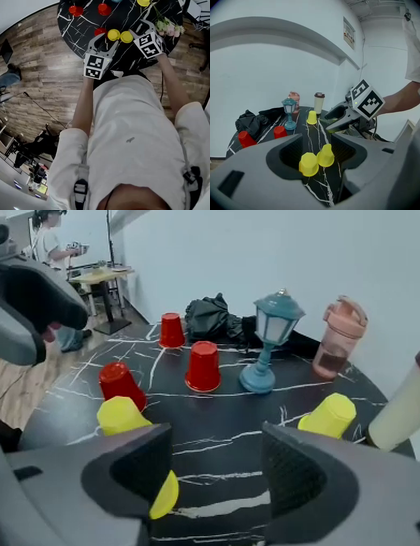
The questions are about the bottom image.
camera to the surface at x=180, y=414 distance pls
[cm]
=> The depth is 27.6 centimetres.
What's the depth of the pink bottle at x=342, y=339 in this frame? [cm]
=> Approximately 28.0 centimetres.
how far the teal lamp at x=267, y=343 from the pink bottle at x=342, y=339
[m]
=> The distance is about 0.188 metres.
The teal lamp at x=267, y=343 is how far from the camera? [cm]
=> About 25.6 centimetres from the camera.
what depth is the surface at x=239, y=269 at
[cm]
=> Looks like 58.8 centimetres.
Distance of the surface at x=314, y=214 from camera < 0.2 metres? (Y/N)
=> N
